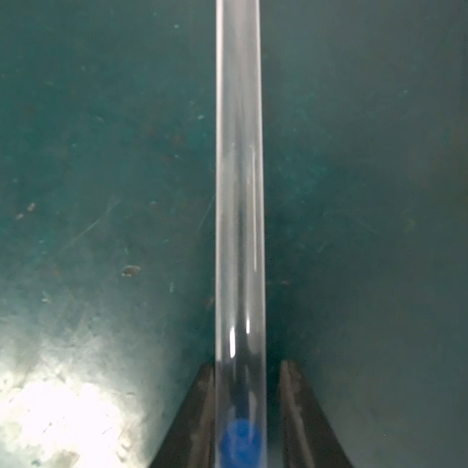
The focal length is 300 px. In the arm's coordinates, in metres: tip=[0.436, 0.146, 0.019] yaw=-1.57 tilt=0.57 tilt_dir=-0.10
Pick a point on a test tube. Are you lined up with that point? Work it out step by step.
Test tube: pixel (241, 382)
Where the gripper would land: (246, 379)
Gap right in the picture: about -0.001 m
Gap up in the picture: about -0.001 m
Picture right, in the arm's axes = (cos(yaw), sin(yaw)) = (cos(-1.57), sin(-1.57)) = (0.001, -1.000)
Picture up, in the arm's axes = (-sin(yaw), cos(yaw)) = (1.000, 0.001)
Move = gap right * picture right + gap up * picture up = -0.001 * (0.001, -1.000) + (-0.001) * (1.000, 0.001) = (-0.001, 0.001) m
Target = tip + move = (0.436, 0.146) + (-0.001, 0.001) = (0.435, 0.147) m
Length of the move = sqrt((-0.001)^2 + 0.001^2) = 0.001 m
Lined up (within 0.02 m)? 0.001 < 0.02, so yes
